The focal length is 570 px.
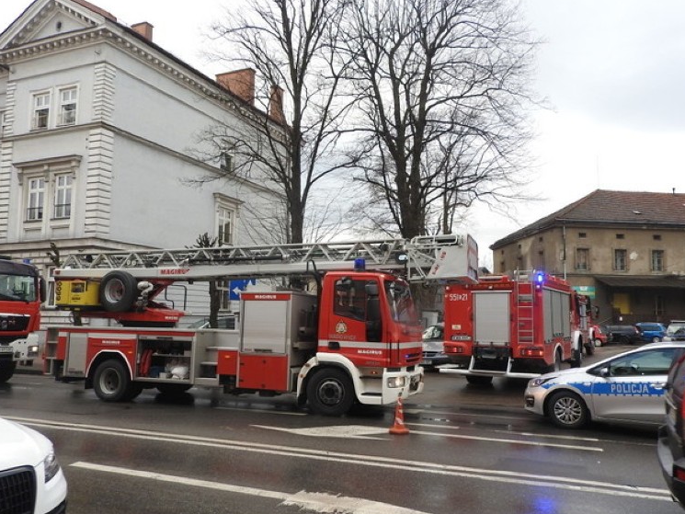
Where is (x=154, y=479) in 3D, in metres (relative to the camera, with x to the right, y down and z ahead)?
(-2.01, 2.39, 6.11)

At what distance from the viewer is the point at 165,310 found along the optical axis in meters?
13.0

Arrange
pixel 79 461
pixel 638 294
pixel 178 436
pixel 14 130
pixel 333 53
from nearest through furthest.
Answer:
1. pixel 79 461
2. pixel 178 436
3. pixel 333 53
4. pixel 14 130
5. pixel 638 294

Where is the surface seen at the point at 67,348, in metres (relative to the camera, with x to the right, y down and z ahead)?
(-6.03, 2.02, 12.65)

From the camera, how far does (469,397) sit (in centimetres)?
1392

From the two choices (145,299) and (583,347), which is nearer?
(145,299)

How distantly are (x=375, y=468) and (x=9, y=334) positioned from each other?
507 inches

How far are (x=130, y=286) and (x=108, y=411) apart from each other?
286 cm

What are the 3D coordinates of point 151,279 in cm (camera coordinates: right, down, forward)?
(-432, 52, 1299)

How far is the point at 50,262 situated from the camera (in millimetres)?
27305

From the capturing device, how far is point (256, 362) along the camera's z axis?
10813 mm

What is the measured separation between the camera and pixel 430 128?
72.6ft

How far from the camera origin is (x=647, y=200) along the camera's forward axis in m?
47.5

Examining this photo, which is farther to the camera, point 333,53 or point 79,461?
point 333,53

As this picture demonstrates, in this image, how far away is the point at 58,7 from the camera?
27.9 meters

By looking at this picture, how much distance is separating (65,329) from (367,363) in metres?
7.12

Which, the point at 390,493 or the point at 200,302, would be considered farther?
the point at 200,302

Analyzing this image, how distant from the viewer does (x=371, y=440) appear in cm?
825

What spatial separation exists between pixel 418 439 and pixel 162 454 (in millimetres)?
3632

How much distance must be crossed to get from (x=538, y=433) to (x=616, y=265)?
40.0m

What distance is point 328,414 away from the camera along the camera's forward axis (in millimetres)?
10235

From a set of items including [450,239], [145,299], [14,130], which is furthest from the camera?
[14,130]

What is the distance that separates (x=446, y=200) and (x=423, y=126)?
4490 millimetres
